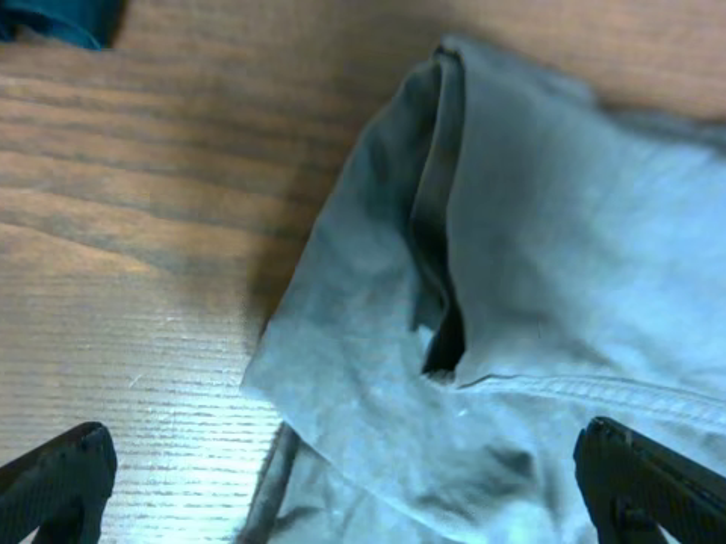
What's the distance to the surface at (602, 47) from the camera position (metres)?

around 0.212 m

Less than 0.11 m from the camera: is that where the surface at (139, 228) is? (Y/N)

N

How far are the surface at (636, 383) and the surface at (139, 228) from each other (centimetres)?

around 21.4 cm

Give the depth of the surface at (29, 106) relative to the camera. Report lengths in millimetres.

around 178 mm

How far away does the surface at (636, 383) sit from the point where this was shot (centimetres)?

around 21.3 cm

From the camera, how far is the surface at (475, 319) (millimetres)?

around 199 mm

